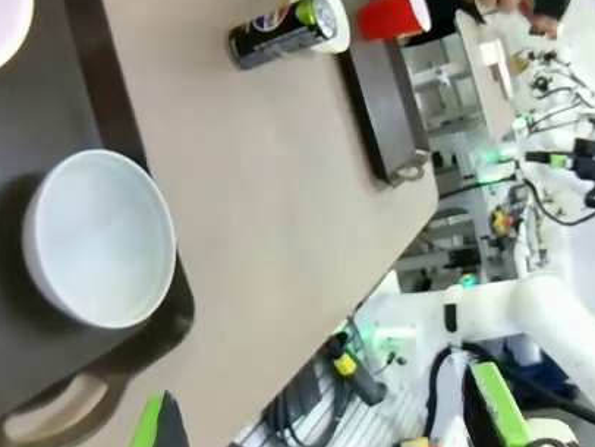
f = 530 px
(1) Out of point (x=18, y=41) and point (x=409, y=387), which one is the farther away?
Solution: point (x=409, y=387)
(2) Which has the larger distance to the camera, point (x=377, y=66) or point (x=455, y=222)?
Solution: point (x=455, y=222)
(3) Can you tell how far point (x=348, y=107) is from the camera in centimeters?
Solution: 85.1
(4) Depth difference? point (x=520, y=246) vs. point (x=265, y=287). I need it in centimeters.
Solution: 221.1
